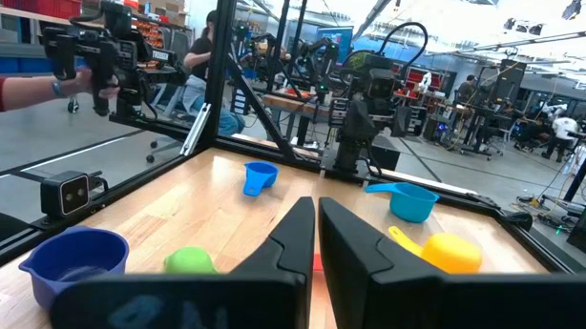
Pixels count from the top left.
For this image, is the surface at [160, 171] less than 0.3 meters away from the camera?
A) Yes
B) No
B
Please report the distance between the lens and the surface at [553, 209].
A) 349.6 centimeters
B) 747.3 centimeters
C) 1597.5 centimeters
A
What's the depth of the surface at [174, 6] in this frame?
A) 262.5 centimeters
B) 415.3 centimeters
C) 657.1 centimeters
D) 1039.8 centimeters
B
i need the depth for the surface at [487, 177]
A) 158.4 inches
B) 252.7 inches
A
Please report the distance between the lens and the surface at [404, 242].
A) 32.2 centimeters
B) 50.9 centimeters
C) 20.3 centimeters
B
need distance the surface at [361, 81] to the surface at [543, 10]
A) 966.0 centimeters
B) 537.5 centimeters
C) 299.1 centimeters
B
